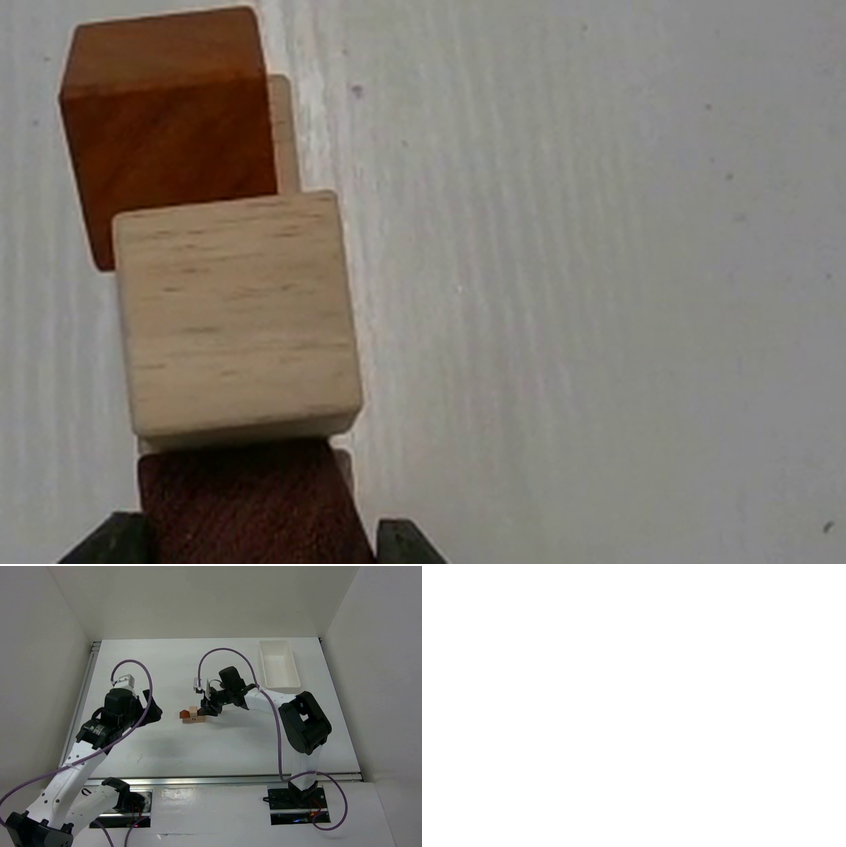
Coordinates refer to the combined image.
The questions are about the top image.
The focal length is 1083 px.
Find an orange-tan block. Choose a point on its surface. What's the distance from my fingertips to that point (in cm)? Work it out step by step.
Where the fingertips would meet: at (262, 543), depth ≈ 14.9 cm
Orange-tan block: at (174, 128), depth ≈ 15.6 cm
Ahead = object depth - fingertip depth = 15.6 - 14.9 = 0.7 cm
Right of the fingertips ≈ -1.3 cm
Down from the fingertips ≈ -5.9 cm
Distance = √(ahead² + right² + down²) = √(0.7² + (-1.3)² + (-5.9)²) = 6.1 cm
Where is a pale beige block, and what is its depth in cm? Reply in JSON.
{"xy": [240, 317], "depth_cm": 13.8}
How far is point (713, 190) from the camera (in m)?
0.22
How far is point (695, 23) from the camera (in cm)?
22.1
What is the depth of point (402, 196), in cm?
21.6
